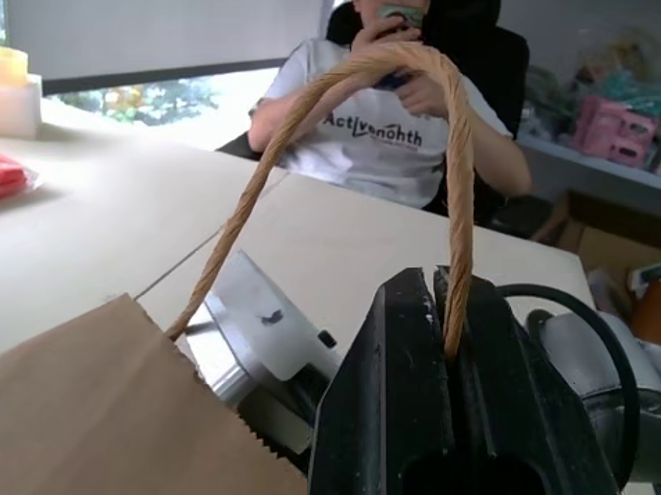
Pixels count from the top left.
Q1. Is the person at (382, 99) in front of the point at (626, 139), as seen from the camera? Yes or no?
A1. yes

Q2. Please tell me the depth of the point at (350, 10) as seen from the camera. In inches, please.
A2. Close to 41.5 inches.

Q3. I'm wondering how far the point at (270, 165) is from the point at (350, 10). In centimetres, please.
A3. Estimated: 102.3 centimetres.

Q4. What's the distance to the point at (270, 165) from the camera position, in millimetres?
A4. Close to 130 millimetres.

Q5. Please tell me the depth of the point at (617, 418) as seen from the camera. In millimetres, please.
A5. Close to 198 millimetres.

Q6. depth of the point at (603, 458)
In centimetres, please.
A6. It's 5.9 centimetres away.

